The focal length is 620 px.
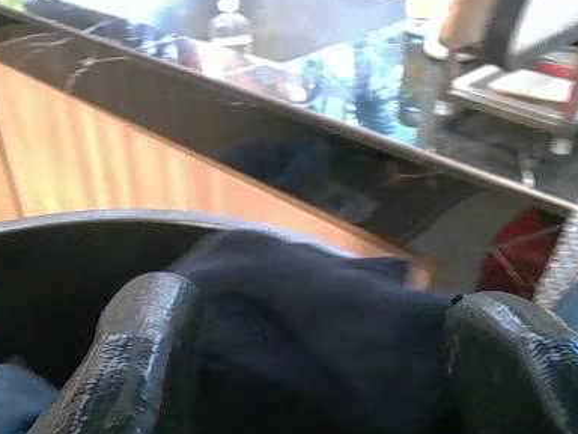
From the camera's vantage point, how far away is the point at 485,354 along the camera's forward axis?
0.287 ft

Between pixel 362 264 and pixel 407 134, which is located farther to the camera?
pixel 407 134

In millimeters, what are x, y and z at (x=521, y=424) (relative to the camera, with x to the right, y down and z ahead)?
(29, 26, 75)

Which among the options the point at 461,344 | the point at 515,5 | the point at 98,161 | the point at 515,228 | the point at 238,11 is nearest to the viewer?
the point at 461,344

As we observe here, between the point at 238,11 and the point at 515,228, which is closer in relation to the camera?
the point at 515,228

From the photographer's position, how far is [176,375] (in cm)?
7.2

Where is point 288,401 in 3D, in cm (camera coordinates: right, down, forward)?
(0.0, 3.6, 11.7)

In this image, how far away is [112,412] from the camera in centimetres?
6.3

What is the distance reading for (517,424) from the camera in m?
0.08

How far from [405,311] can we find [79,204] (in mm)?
969

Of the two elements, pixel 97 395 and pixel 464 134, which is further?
pixel 464 134

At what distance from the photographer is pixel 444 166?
47.9 cm

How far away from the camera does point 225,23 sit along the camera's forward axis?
1.09 meters

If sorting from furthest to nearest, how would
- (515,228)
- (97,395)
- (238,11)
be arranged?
(238,11) > (515,228) > (97,395)

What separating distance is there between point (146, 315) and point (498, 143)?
1.496 feet

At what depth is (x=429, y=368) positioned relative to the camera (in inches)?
4.34

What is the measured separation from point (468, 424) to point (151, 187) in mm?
783

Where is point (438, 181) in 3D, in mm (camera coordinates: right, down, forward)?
(118, -27, 487)

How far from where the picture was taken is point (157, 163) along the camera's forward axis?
2.645ft

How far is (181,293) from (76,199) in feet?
3.21

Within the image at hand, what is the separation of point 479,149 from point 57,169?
2.426 ft

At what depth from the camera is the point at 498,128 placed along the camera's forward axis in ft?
1.68

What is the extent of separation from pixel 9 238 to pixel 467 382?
187 mm
